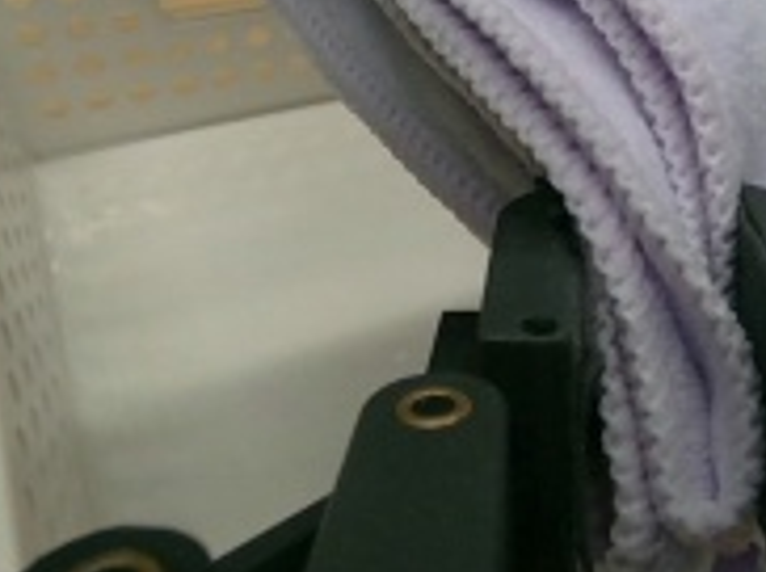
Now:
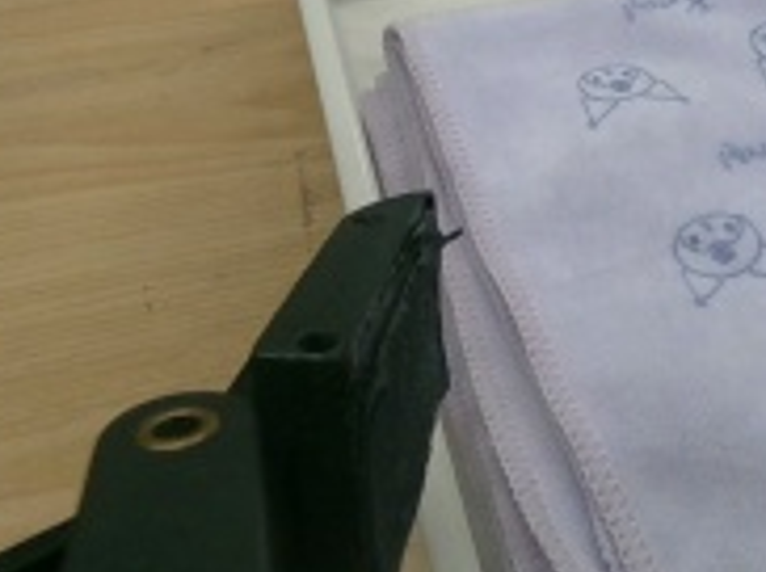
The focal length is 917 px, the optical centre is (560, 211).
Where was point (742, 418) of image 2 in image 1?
hidden
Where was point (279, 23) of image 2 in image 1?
out of view
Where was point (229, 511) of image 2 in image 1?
on the gripper
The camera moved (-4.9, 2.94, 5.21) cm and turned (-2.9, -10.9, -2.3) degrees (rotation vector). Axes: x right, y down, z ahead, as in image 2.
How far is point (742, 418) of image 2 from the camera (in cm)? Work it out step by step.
Match in image 1: hidden, so can't triangulate
Estimated depth ≈ 18.9 cm
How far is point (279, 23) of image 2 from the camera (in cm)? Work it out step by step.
Match in image 1: out of view, so can't triangulate
Estimated depth ≈ 30.8 cm
